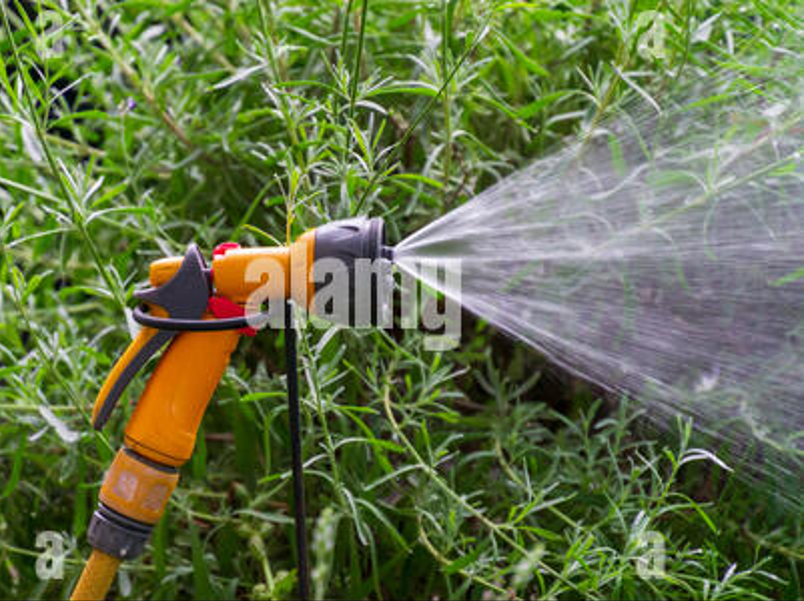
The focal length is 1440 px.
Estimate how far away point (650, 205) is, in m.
0.850
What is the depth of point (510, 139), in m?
0.972
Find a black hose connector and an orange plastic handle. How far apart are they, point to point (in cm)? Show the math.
Black hose connector: pixel (117, 533), depth ~ 77.8 cm
Orange plastic handle: pixel (179, 395), depth ~ 76.5 cm
Gap in the image plane ~ 8.3 cm
Depth gap = 77.8 - 76.5 = 1.3 cm
Straight-line distance = sqrt(gap in the image plane**2 + depth gap**2) = sqrt(8.3**2 + 1.3**2) = 8.4 cm
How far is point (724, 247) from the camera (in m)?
0.852
